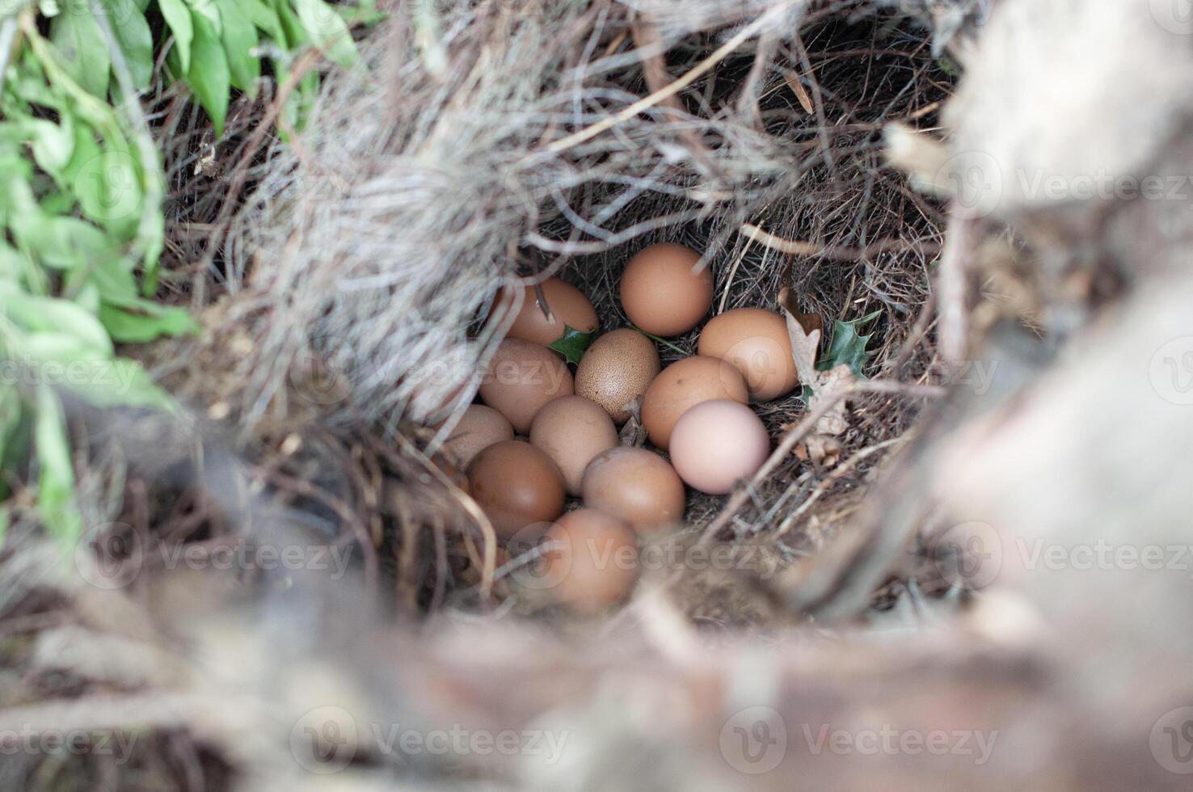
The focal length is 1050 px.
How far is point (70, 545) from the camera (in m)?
0.33
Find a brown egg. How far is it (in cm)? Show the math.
Position in the image: (559, 309)
Edge pixels: (491, 313), (596, 311)
Apparent size = sqrt((596 - 491)^2 + (313 - 311)^2) = 105 px
Real size: about 5.3 cm
Depth = focal length * real size / apparent size = 1050 * 5.3 / 105 = 53.0 cm
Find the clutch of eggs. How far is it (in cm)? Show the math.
Position in the image: (601, 393)
Edge pixels: (498, 530), (759, 308)
Apparent size = sqrt((759 - 498)^2 + (530 - 308)^2) = 343 px
Real size: about 16.3 cm
Depth = focal length * real size / apparent size = 1050 * 16.3 / 343 = 49.9 cm
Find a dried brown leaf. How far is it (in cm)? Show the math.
Position in the image: (802, 338)
Edge pixels: (789, 288), (815, 390)
Apparent size = sqrt((815 - 789)^2 + (390 - 288)^2) = 105 px
Real size: about 5.1 cm
Depth = focal length * real size / apparent size = 1050 * 5.1 / 105 = 51.0 cm
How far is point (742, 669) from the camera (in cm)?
29.7
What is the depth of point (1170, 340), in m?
0.30
